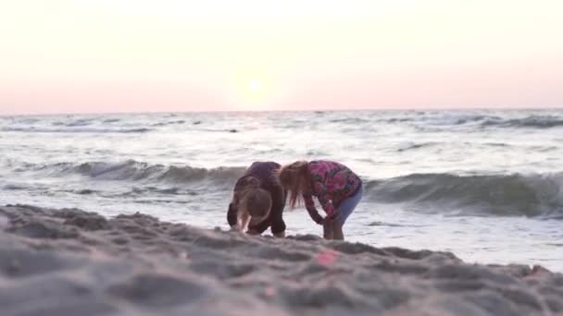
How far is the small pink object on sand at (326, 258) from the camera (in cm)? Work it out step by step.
Opposite edges: (316, 257), (337, 257)
Actual span ≈ 10.8 cm
Span in the image = 337 - 316 = 21 px
Focal length ≈ 660 px
Distance from the camera = focal length × actual span / span in the image = 660 × 10.8 / 21 = 339.4 cm
